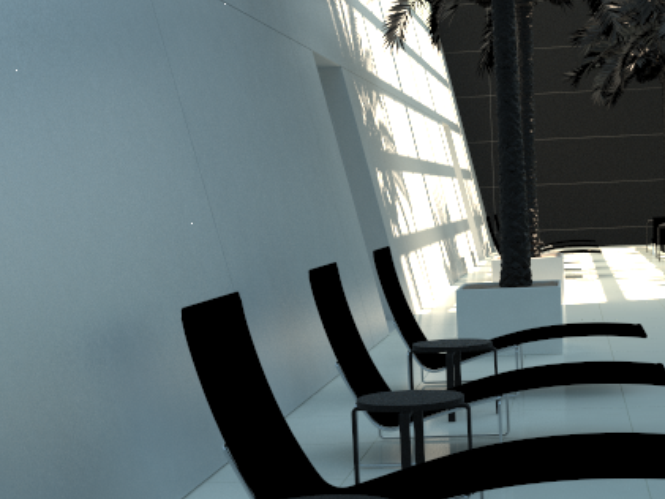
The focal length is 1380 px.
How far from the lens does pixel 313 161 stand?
45.5ft

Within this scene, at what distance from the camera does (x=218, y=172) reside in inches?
394

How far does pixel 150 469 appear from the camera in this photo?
6963 millimetres

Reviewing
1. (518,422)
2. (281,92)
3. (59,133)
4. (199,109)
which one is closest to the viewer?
(59,133)

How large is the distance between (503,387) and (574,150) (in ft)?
99.9

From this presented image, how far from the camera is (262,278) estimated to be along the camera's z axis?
34.2 ft

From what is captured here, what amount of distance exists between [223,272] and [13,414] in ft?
12.5

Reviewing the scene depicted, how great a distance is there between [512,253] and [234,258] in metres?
4.43

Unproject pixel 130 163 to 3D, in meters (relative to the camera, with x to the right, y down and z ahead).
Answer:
(-1.14, -0.48, 8.07)

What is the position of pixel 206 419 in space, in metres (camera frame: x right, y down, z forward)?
(-0.73, 1.00, 8.09)

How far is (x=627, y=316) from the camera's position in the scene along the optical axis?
16425 millimetres

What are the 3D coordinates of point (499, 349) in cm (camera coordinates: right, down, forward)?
(126, 75, 1028)

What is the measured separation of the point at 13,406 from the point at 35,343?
1.49 feet

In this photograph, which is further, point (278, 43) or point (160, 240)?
point (278, 43)

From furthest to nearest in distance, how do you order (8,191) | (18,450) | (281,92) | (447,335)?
1. (447,335)
2. (281,92)
3. (8,191)
4. (18,450)

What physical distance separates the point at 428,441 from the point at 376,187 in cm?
947

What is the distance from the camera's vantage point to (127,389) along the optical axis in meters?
6.97

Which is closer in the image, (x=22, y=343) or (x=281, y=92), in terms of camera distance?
(x=22, y=343)

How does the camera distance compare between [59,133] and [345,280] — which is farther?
[345,280]

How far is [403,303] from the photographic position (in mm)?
11085

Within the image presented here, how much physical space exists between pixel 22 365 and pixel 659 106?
3323 centimetres

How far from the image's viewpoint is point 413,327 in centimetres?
1098

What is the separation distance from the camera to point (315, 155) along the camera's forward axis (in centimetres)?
1406
